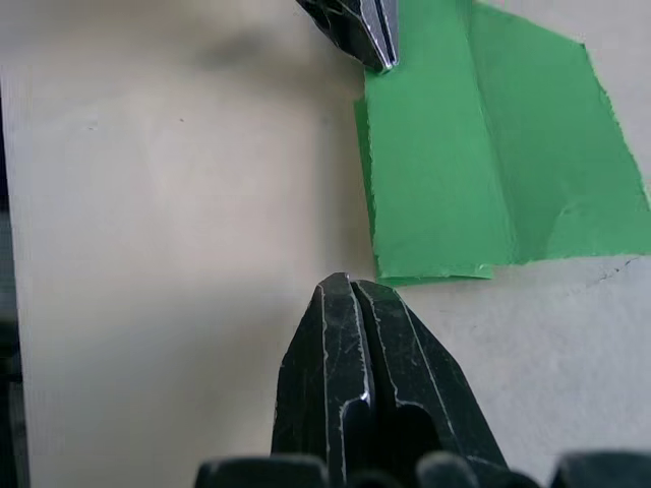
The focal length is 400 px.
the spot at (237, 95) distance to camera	15 cm
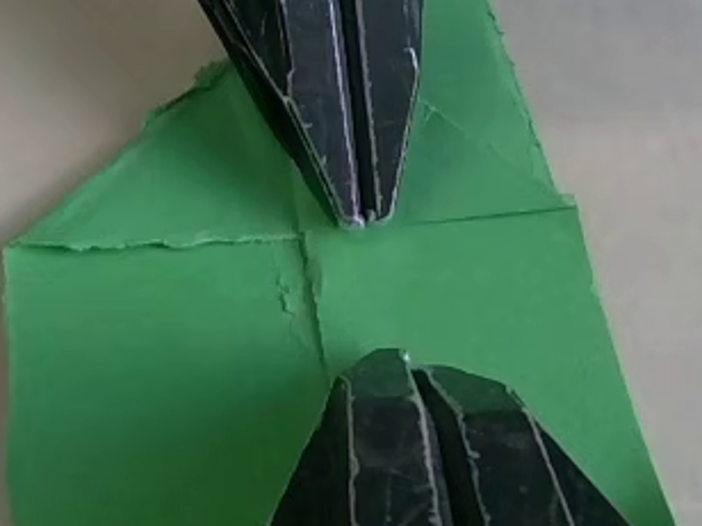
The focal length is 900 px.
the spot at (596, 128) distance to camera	12 cm
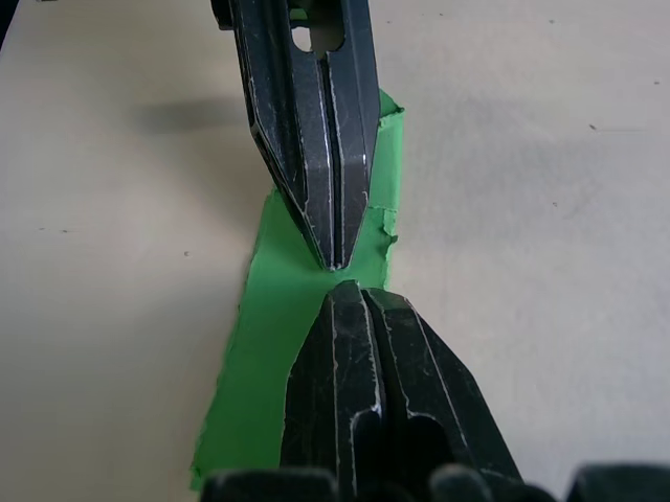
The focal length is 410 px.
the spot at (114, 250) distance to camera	12 cm
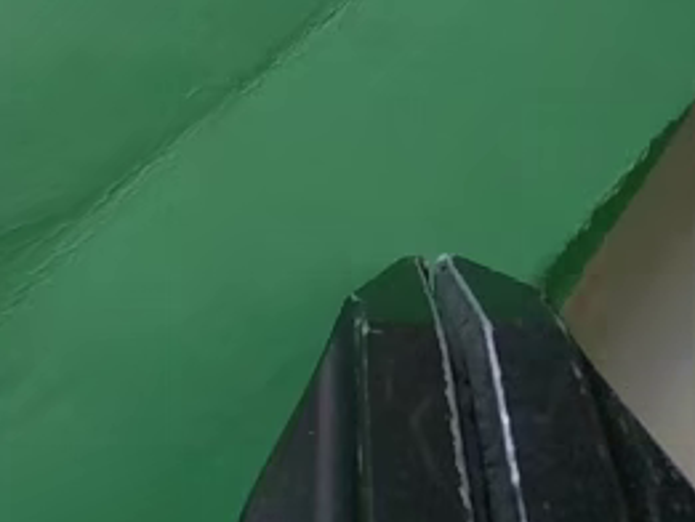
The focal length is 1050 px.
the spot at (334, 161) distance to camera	11 cm
